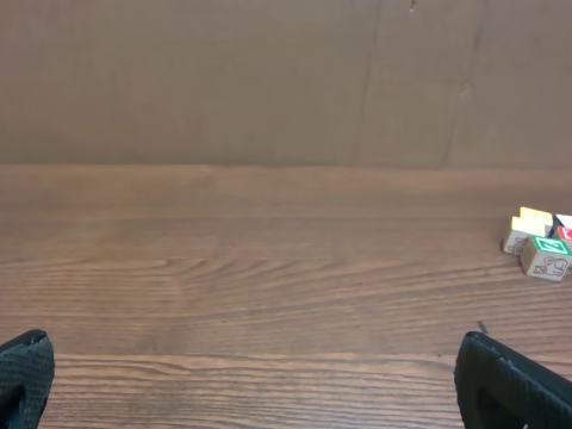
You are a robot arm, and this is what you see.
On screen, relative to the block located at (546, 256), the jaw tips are lower.
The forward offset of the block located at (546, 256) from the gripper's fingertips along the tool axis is 9.6 inches.
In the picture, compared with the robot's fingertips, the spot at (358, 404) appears lower.
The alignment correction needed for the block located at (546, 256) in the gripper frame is 11.3 inches right and 5.0 inches down.
